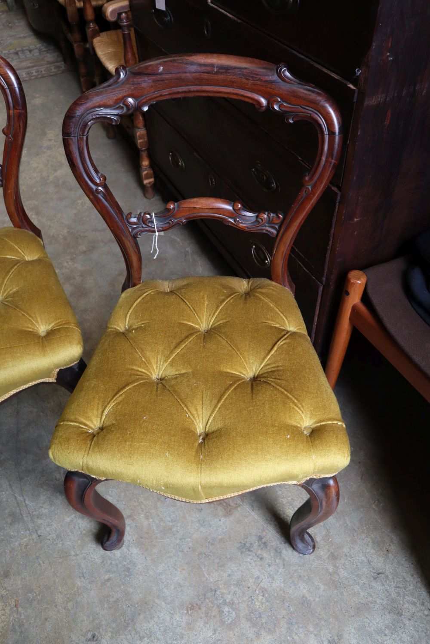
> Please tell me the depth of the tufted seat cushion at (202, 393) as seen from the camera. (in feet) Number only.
3.8
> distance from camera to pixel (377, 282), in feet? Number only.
4.4
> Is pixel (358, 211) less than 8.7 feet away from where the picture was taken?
yes
